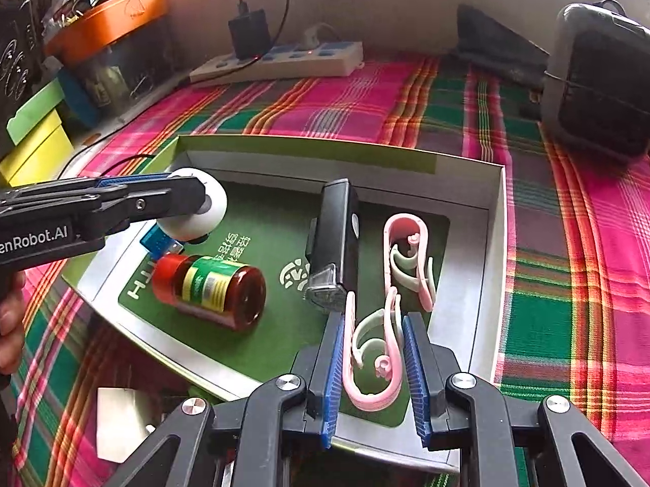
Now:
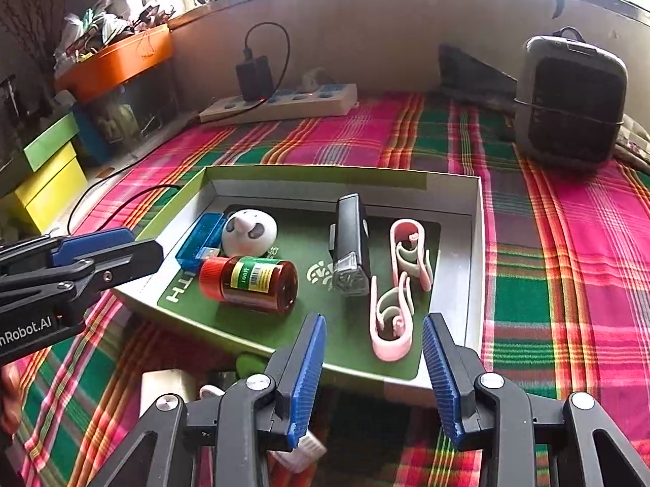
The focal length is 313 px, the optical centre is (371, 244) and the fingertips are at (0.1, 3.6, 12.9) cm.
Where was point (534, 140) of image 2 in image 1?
[565, 121]
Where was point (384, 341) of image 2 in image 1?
[363, 394]
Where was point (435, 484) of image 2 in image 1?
out of view
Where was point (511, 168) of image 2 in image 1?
[535, 151]
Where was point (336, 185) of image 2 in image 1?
[326, 162]
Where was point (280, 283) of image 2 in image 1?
[240, 295]
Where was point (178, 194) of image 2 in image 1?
[148, 167]
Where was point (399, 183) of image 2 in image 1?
[403, 165]
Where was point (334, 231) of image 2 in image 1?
[315, 229]
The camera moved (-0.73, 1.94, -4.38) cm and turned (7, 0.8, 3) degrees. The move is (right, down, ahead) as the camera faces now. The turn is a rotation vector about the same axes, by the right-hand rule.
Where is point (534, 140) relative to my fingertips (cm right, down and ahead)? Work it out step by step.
In image 1: (565, 121)
Lens distortion: too large to triangulate
Depth by eye ~ 27.2 cm
Right of the camera ~ 16.5 cm
Down from the camera ~ -10.5 cm
Offset = (right, down, depth) - fingertips = (16.5, -10.5, 27.2) - (0.1, 3.6, 12.9) = (16.4, -14.1, 14.3) cm
Would closing now pinch that exact spot? no
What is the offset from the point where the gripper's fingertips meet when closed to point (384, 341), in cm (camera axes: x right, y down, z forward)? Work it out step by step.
In image 1: (363, 394)
Lens distortion: small
Without the rotation = (363, 394) rotated by (-7, -0.8, -3) degrees = (367, 445)
Parallax in y = 445 - 341 = 104 px
Pixels from centre = 445 - 244 = 201 px
Depth = (focal length * move down - pixels from centre * move ahead) / parallax = (313 * 1.94 - 201 * (-4.38)) / 104 = (607.22 - (-880.38)) / 104 = 1487.6 / 104 = 14.3 cm
Right of the camera ~ 0.6 cm
Down from the camera ~ 4.6 cm
Offset = (right, down, depth) - fingertips = (0.6, 4.6, 14.3) - (0.1, 3.6, 12.9) = (0.5, 1.0, 1.4) cm
Would closing now pinch that exact spot? maybe
